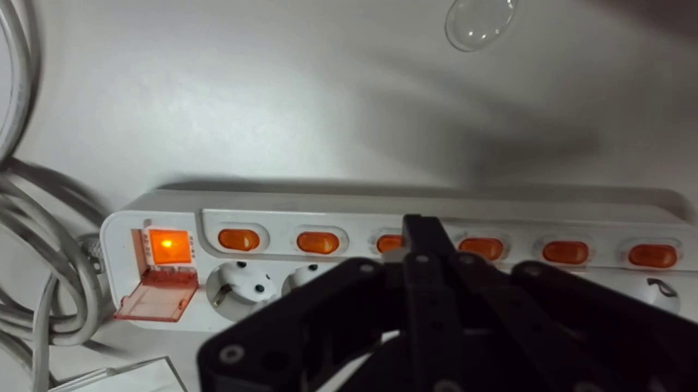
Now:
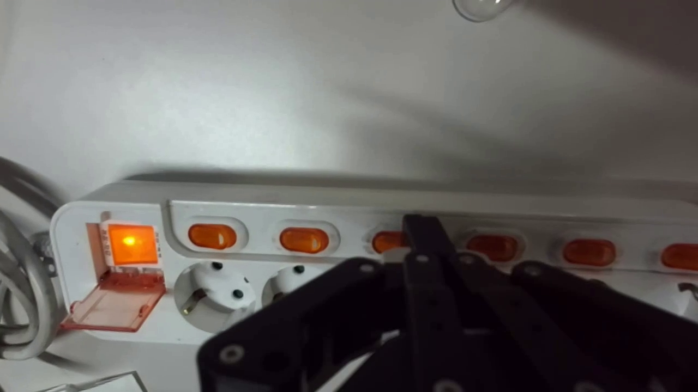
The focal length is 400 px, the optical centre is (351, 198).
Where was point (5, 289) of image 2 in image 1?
[54, 284]
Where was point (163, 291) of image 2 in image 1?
[197, 286]
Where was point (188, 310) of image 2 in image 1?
[218, 303]
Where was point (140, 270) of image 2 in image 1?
[176, 268]
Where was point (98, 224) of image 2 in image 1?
[140, 230]
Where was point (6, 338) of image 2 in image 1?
[55, 327]
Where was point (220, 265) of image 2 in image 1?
[244, 264]
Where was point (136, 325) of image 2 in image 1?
[177, 316]
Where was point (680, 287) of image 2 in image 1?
[649, 282]
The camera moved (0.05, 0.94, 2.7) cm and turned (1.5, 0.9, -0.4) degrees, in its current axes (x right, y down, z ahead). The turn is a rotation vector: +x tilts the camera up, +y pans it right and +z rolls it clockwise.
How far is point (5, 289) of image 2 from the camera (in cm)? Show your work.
Match in image 1: (54, 284)
Lens distortion: small
Without the rotation = (54, 284) rotated by (-1.5, -0.9, 0.4) degrees = (42, 294)
Parallax in x = 42 - 5 = 37 px
Pixels from centre = 42 - 351 = -309 px
Depth = (focal length * move right - pixels from centre * move ahead) / parallax = (400 * 0.05 - (-309) * 2.7) / 37 = (20 - (-834.3)) / 37 = 854.3 / 37 = 23.1 cm
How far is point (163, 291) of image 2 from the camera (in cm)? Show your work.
Match in image 1: (197, 286)
Lens distortion: small
Without the rotation = (197, 286) rotated by (-1.5, -0.9, 0.4) degrees = (188, 297)
Parallax in x = 188 - 163 = 25 px
Pixels from centre = 188 - 351 = -163 px
Depth = (focal length * move right - pixels from centre * move ahead) / parallax = (400 * 0.05 - (-163) * 2.7) / 25 = (20 - (-440.1)) / 25 = 460.1 / 25 = 18.4 cm
